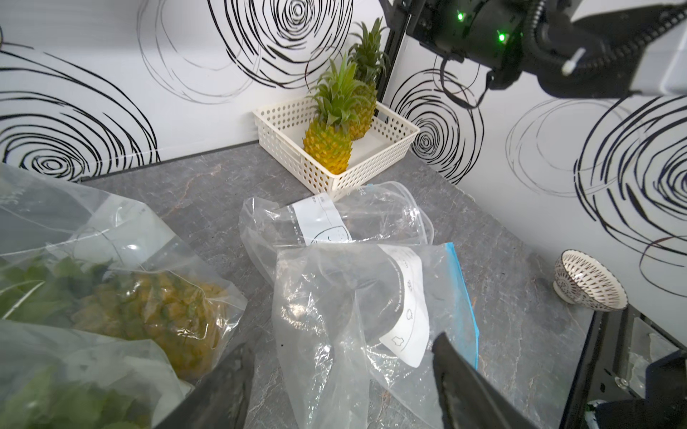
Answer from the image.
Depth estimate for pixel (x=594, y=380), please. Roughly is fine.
0.37 m.
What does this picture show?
A robot workspace with a grey marbled tabletop holding clear plastic bags, pineapples in a white basket and in a bag, and a small patterned bowl, with a dark robot arm overhead and swirl-patterned walls behind.
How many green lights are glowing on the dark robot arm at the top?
Two green lights.
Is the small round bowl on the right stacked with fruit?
No, nothing is piled up in the round bowl.
